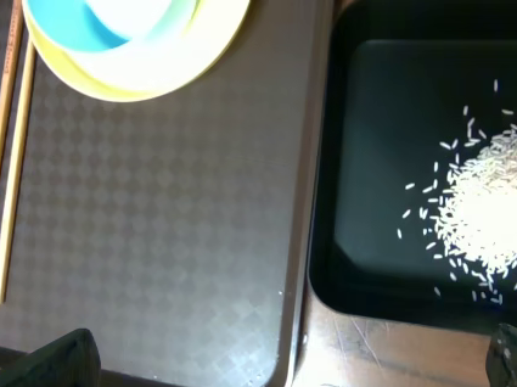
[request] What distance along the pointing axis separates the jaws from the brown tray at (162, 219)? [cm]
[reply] Close to 19.7 centimetres.
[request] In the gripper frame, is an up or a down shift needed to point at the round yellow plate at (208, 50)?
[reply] Shift up.
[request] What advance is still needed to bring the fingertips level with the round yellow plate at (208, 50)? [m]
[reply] Around 0.233 metres forward.
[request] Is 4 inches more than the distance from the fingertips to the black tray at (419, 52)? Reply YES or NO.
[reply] NO.
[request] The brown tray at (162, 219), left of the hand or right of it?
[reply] The answer is left.
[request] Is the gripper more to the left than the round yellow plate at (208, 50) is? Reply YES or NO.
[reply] NO.
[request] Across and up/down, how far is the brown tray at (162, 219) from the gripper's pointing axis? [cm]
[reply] It's 9.3 centimetres left and 5.4 centimetres down.
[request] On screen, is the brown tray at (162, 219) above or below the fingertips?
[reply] In the image, the brown tray at (162, 219) is above the fingertips.
